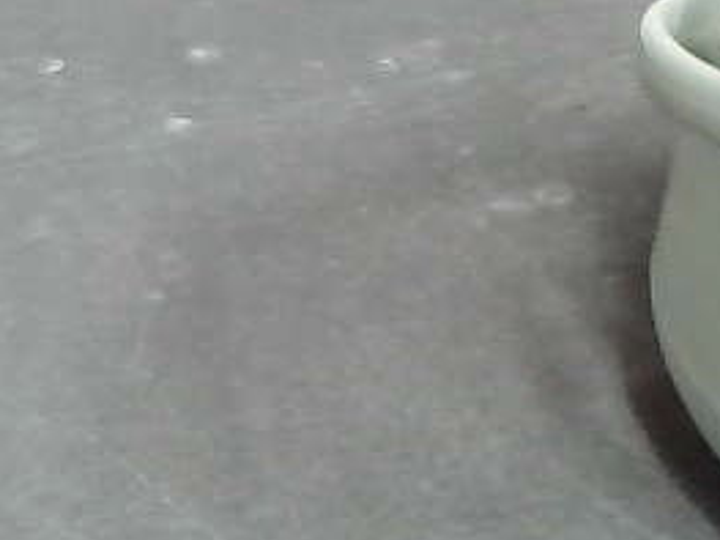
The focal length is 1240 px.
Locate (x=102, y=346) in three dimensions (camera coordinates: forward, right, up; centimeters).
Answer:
(35.6, -7.4, -2.2)

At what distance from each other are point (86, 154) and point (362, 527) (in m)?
0.224

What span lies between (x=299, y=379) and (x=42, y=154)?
0.173 meters

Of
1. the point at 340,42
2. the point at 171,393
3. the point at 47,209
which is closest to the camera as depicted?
the point at 171,393

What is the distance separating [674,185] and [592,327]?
82mm

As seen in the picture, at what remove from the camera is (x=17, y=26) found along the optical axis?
0.575m

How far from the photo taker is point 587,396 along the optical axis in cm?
33.8

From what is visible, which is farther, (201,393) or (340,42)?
(340,42)

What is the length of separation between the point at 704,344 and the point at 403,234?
153 mm

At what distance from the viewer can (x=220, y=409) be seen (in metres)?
0.331

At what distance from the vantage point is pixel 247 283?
385 millimetres

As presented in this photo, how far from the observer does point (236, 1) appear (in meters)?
0.604

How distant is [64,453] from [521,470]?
4.59 inches

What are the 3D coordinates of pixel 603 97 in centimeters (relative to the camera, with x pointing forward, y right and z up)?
(50.9, 9.7, 6.9)

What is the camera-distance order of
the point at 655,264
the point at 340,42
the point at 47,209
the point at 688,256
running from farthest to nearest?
the point at 340,42
the point at 47,209
the point at 655,264
the point at 688,256

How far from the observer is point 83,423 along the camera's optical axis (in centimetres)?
32.4

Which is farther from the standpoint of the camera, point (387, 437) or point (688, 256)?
point (387, 437)

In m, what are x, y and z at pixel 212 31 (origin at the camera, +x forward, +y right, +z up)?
(0.572, -0.067, 0.108)

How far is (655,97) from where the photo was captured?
222 mm

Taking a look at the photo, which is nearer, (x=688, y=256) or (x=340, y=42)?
(x=688, y=256)

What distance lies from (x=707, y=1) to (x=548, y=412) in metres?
0.124

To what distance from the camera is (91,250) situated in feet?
1.320

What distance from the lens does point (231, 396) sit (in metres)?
0.336
